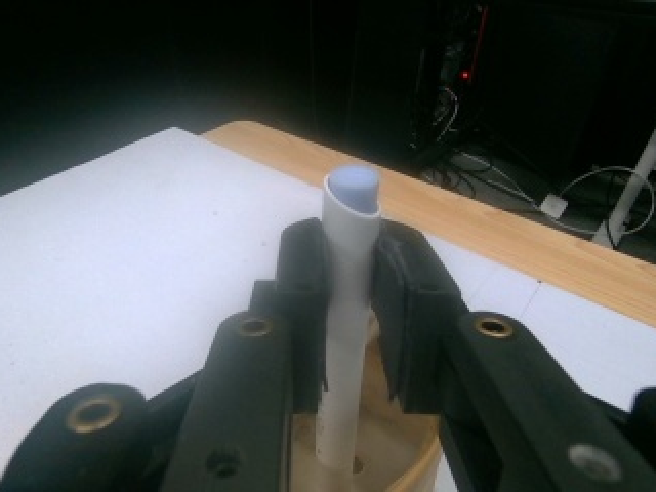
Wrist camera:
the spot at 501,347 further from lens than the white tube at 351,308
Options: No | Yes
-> No
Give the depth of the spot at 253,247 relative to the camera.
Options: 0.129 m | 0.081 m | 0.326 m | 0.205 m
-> 0.326 m
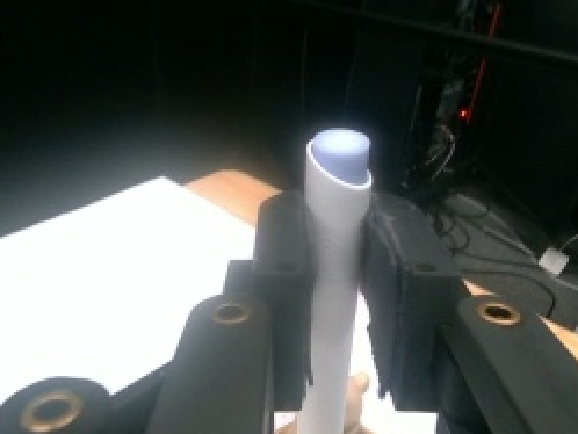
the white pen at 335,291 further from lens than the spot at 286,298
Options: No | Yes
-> Yes
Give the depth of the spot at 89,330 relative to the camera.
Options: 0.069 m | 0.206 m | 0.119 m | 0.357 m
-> 0.357 m
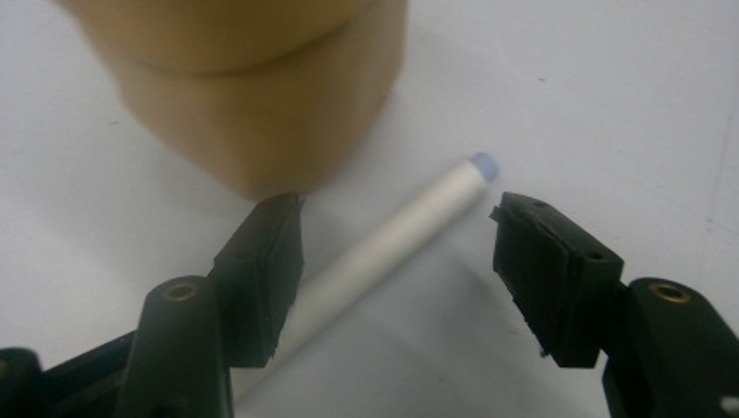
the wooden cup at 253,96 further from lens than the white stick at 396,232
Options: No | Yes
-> No
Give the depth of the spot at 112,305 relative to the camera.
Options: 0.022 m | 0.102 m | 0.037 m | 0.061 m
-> 0.102 m
